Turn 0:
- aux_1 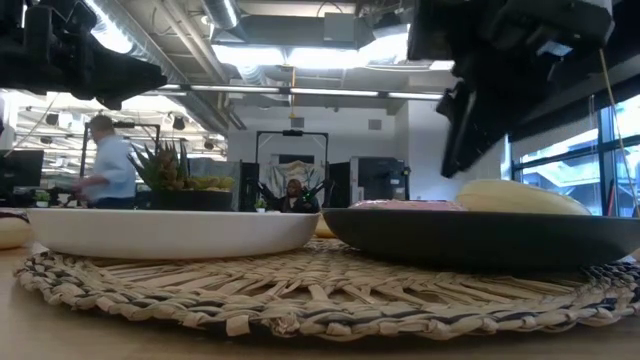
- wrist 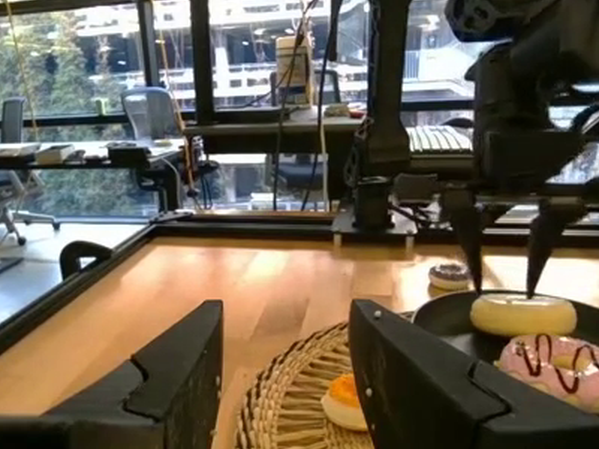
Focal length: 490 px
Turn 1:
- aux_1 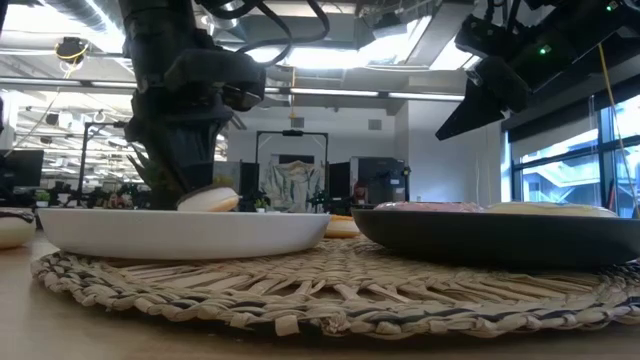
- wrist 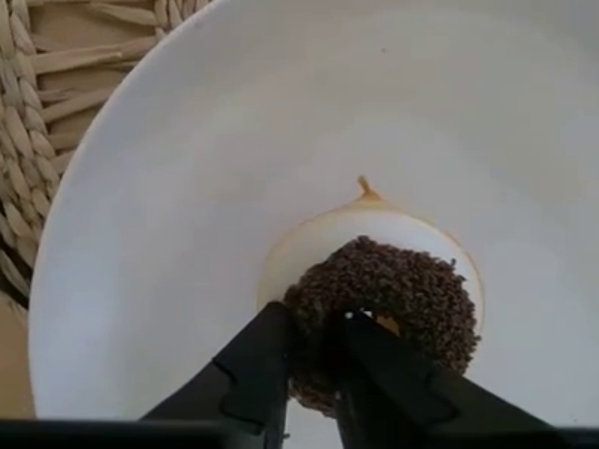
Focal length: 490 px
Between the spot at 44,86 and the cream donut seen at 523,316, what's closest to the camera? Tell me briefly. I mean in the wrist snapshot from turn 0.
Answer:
The cream donut seen at 523,316.
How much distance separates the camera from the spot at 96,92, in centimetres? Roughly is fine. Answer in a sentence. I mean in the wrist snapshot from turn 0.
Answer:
I'd estimate 342 cm.
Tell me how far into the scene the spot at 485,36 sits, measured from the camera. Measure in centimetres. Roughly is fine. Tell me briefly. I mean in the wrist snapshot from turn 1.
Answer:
Approximately 13 cm.
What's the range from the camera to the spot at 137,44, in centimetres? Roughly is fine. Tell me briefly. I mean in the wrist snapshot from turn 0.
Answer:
Looks like 328 cm.
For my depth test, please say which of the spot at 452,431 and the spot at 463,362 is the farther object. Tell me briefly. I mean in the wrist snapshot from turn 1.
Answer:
the spot at 463,362
